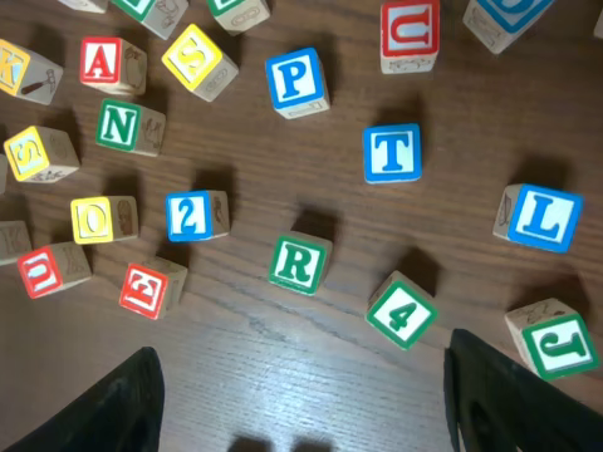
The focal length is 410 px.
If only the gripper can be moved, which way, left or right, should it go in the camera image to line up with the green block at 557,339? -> right
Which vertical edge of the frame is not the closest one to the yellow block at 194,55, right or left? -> right
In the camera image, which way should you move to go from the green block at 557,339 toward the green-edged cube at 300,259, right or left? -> left
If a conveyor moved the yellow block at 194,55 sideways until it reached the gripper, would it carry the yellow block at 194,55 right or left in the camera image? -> right
